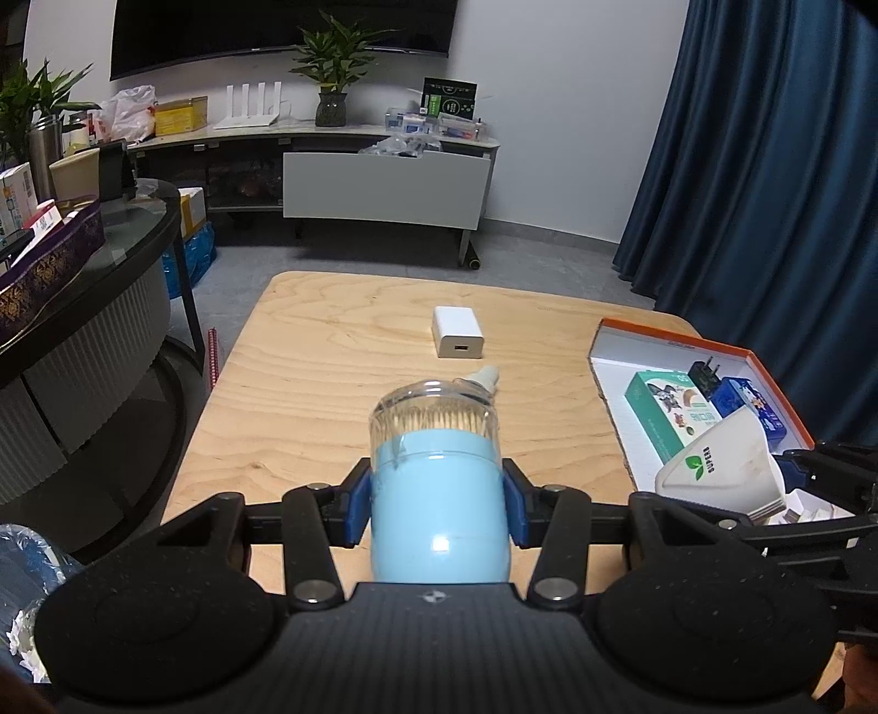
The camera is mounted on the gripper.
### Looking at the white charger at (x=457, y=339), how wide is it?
4.6 centimeters.

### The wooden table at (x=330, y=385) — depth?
32.5 centimeters.

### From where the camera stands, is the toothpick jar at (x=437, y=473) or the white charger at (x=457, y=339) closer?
The toothpick jar.

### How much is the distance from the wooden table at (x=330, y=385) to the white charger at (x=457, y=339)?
11.8 centimeters.

